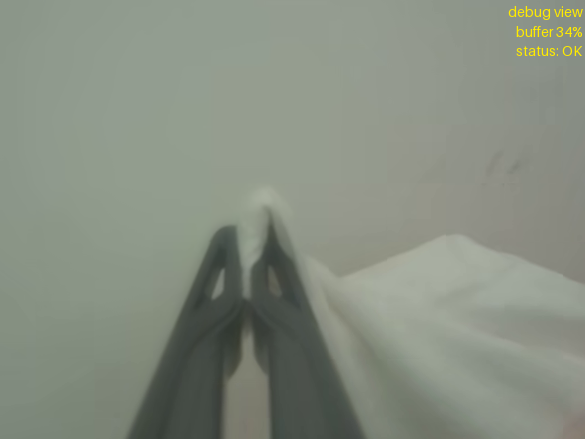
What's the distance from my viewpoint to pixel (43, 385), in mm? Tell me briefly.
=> Roughly 218 millimeters.
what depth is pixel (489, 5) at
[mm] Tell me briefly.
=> Roughly 206 millimeters.
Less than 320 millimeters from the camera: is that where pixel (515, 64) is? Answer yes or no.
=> yes
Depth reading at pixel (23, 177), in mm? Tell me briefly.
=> 184 millimeters from the camera.
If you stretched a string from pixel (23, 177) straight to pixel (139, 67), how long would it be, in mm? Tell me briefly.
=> Approximately 72 millimeters.
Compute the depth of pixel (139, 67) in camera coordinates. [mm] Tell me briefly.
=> Somewhere near 205 millimeters.
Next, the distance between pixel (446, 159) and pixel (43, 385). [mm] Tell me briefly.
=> Around 221 millimeters.
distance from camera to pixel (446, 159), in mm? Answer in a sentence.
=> It's about 202 millimeters away.
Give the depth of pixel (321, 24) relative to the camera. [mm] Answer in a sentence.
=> Its depth is about 214 millimeters.
